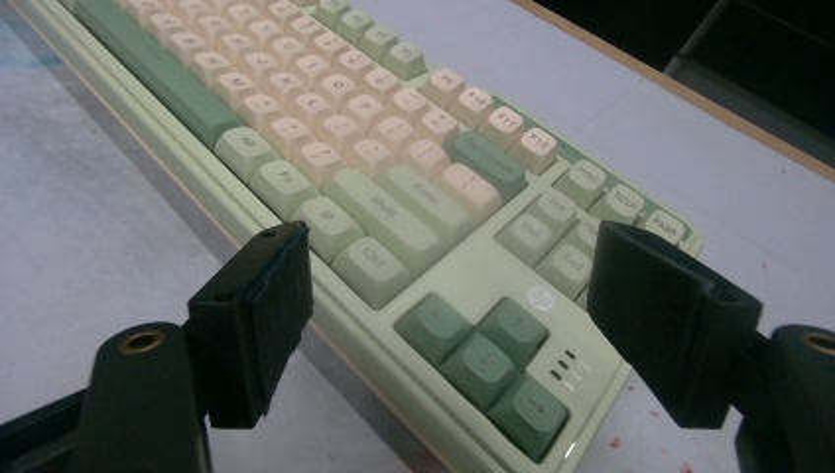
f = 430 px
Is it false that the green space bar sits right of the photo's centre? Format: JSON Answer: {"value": "yes"}
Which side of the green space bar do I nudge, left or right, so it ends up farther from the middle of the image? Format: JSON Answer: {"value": "right"}
